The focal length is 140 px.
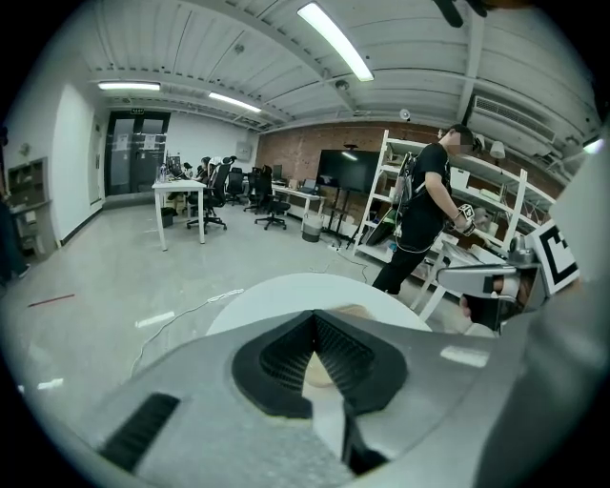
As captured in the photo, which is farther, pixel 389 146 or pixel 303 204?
pixel 303 204

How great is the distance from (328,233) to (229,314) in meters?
2.87

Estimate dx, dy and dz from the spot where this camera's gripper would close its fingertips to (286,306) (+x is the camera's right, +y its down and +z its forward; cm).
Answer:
(-6.1, 10.4, 21.5)

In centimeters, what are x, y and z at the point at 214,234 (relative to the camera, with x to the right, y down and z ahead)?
(-138.6, -8.9, 191.5)

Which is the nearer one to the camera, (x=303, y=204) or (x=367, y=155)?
(x=367, y=155)

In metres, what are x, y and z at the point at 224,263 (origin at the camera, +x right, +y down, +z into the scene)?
(-0.888, 0.239, 1.388)

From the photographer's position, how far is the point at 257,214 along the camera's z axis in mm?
3335

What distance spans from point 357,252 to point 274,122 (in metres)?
4.38

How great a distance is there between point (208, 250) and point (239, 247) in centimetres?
39.2

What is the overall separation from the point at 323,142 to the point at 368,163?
1.47 m

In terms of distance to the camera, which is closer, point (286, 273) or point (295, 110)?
point (286, 273)

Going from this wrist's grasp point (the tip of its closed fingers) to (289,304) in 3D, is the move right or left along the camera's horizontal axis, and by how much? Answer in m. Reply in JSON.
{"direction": "left", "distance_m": 0.055}

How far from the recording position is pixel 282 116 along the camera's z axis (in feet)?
10.28

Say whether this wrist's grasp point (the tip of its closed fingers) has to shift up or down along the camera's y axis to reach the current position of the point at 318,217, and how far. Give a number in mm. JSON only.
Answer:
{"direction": "up", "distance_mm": 469}

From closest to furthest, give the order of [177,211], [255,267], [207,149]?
[255,267] → [177,211] → [207,149]

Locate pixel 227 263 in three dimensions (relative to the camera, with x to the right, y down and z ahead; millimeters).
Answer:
(-860, 239, 1399)

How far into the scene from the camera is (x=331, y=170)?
2487mm

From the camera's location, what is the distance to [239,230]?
2274 mm

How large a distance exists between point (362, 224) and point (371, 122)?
211.9cm

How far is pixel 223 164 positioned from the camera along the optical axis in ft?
6.37

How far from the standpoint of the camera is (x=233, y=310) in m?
0.26

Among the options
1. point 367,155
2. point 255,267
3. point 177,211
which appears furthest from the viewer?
point 177,211

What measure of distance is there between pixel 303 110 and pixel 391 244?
367.7 cm

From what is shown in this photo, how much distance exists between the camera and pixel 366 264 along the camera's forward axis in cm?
201.1

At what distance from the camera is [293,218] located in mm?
3632

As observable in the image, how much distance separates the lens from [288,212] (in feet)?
12.64

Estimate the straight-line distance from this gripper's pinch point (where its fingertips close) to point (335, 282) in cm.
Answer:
33.2
